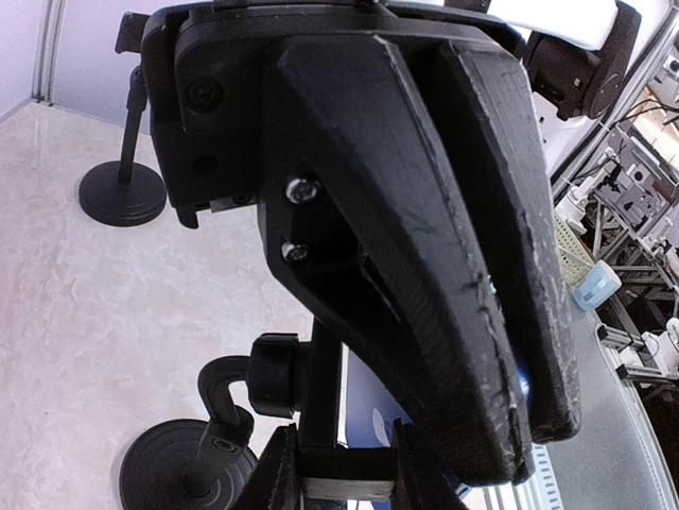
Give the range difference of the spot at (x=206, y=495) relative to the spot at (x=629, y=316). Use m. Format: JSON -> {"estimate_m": -2.642}
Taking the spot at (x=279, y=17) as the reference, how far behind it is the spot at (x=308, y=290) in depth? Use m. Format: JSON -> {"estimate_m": 0.024}
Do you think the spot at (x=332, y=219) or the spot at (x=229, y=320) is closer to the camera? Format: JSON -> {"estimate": "spot at (x=332, y=219)"}
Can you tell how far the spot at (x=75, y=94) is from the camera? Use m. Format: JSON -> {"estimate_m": 0.508}
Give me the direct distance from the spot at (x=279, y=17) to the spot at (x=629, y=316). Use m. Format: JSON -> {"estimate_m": 4.026}
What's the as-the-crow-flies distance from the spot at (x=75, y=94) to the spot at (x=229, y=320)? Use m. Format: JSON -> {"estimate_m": 0.527}
